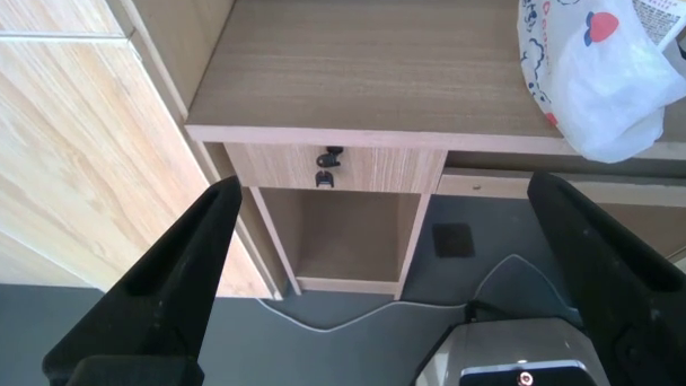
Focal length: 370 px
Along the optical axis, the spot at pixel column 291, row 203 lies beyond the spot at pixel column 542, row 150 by 16in.
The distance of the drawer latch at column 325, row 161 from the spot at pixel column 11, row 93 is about 14in.
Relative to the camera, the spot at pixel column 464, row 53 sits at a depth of 19in.
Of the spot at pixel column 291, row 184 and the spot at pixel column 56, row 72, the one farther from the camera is the spot at pixel column 291, row 184.
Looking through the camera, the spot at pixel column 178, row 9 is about 16in away.
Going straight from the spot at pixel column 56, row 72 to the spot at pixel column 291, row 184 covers 11in.
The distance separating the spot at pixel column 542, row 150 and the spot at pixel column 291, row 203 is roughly 21in.
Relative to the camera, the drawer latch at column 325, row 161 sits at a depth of 18in.
